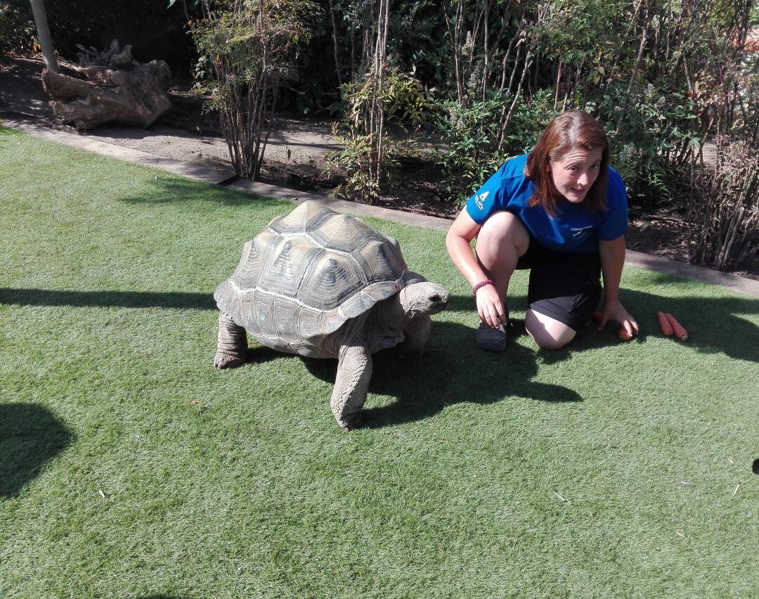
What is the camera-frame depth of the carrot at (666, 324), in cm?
344.9
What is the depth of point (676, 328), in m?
3.41
